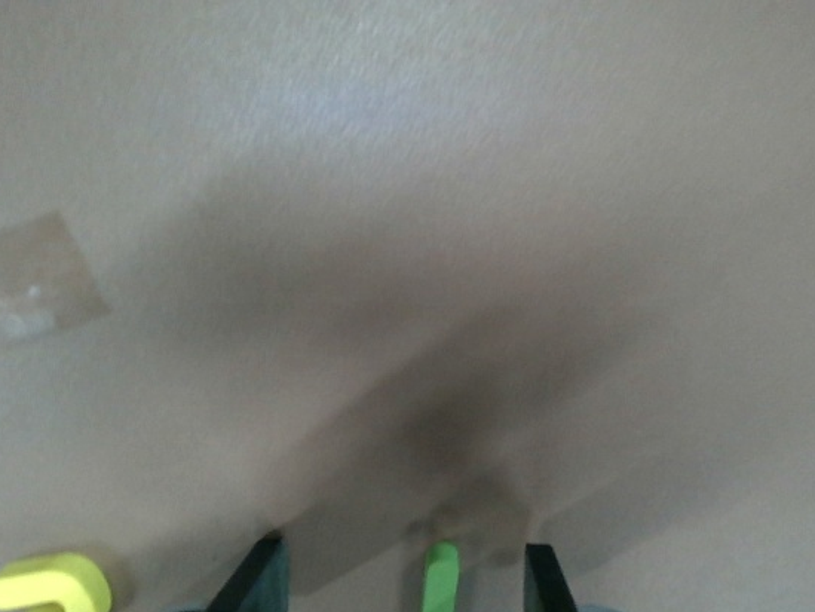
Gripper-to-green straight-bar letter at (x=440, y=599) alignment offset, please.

Right by 1 centimeter, down by 0 centimeters.

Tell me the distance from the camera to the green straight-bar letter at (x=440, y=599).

15 centimeters.

